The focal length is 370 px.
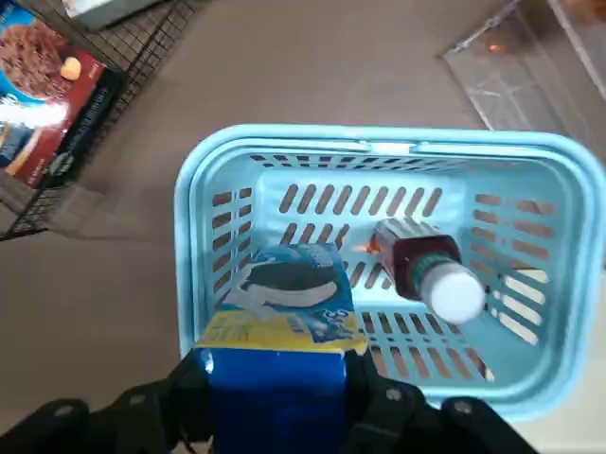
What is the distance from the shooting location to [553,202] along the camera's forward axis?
297 millimetres

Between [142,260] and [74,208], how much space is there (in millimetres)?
106

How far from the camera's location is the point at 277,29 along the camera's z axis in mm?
415

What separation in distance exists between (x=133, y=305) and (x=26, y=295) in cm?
14.4

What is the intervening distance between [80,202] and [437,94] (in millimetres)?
454

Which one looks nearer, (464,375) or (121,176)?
(464,375)

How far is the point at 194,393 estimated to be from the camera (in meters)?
0.11

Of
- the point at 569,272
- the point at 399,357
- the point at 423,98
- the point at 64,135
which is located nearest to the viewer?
the point at 569,272

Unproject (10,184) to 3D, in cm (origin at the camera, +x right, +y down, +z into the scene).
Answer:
(-36.5, -5.7, 44.9)

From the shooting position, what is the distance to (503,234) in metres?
0.37

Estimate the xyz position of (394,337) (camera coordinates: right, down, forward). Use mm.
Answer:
(94, 114, 391)

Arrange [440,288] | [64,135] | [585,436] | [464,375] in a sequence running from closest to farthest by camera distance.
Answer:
1. [440,288]
2. [464,375]
3. [64,135]
4. [585,436]

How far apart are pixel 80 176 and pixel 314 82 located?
12.12 inches

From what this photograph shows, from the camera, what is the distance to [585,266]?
27.6 cm

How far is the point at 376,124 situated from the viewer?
0.43m

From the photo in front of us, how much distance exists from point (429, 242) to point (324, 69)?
0.783 ft

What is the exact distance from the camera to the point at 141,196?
0.45m

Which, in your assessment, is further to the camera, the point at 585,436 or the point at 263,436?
the point at 585,436

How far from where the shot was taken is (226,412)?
122 mm

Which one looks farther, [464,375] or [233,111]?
[233,111]

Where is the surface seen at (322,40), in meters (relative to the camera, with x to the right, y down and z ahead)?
(0.019, -0.218, 0.416)

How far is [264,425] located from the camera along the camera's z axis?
122 mm

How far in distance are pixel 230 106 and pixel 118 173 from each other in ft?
0.53
